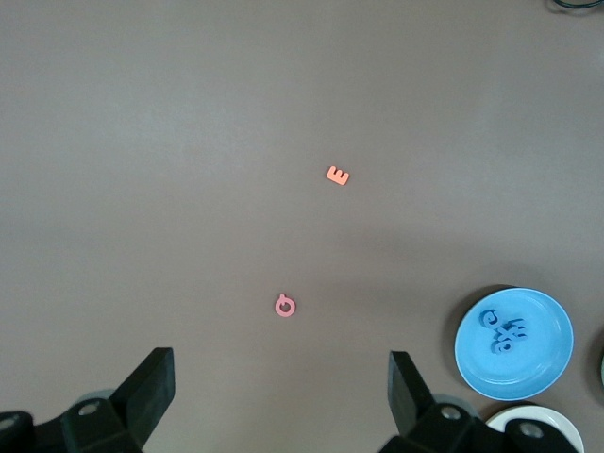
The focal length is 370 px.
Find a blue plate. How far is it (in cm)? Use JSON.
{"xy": [514, 335], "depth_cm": 61.3}
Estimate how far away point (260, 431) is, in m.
0.644
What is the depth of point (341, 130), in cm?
57.5
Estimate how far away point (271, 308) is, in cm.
61.3
